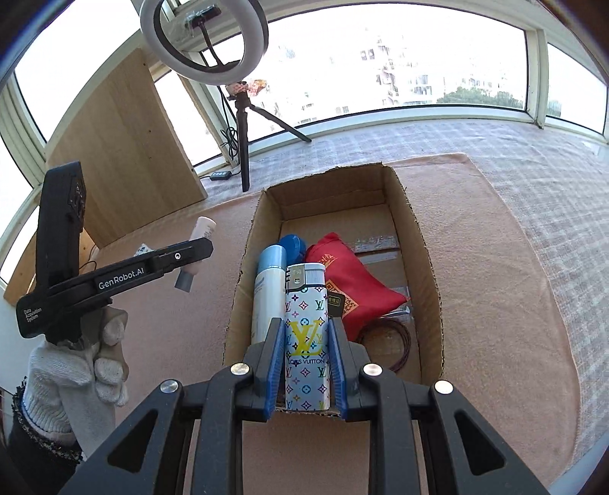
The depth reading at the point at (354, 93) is 43.7 cm.
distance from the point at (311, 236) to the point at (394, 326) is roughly 16.0 cm
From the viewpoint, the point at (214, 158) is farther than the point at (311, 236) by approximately 25.6 cm.
